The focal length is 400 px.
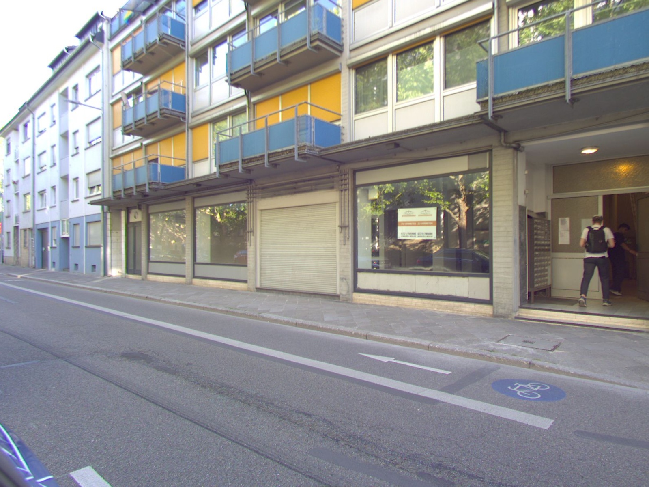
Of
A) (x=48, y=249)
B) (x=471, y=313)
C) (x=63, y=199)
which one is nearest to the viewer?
(x=471, y=313)

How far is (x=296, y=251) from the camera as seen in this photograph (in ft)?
39.0

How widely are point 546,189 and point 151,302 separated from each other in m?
11.5

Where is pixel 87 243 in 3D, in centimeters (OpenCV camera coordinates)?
(-1379, 1, 2389)

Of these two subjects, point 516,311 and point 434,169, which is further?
point 434,169

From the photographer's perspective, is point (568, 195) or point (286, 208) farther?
point (286, 208)

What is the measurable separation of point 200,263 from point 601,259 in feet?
41.5

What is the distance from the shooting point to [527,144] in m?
7.80

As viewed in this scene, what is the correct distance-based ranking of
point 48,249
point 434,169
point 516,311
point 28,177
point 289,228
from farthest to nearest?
1. point 28,177
2. point 48,249
3. point 289,228
4. point 434,169
5. point 516,311

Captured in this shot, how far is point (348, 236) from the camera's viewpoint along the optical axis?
10.4 m

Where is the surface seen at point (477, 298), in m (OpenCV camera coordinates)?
(3.14, 1.09, 8.25)

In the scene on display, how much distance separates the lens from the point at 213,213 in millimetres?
17810

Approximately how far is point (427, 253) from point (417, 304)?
1153cm

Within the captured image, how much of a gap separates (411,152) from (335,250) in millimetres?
3294

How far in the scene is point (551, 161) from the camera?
937 centimetres

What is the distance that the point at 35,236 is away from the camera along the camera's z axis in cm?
3189

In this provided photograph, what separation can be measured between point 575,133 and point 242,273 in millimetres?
10179

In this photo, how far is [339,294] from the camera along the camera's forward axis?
10685 millimetres

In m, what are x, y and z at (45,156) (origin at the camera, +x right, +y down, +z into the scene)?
(-20.60, -6.30, 30.34)

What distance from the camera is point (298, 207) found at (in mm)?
11846

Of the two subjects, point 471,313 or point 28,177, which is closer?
point 471,313

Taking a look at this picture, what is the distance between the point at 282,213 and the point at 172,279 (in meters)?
7.18

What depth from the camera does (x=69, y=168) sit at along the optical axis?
1023 inches
